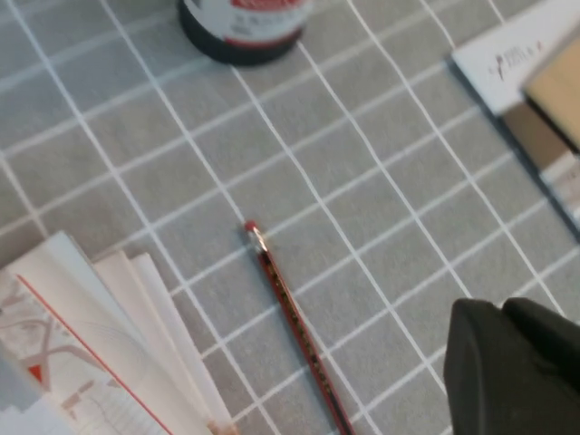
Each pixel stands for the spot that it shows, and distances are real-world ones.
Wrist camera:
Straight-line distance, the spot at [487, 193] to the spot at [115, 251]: 9 in.
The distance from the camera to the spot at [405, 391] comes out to 13 in.
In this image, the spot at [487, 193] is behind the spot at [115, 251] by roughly 2 in.
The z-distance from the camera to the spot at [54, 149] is 12 in.
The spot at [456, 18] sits 15 in from the camera.
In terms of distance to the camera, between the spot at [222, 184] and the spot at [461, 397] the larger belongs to the spot at [222, 184].
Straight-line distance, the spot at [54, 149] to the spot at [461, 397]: 11 in.
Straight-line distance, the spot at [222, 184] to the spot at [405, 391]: 6 in.
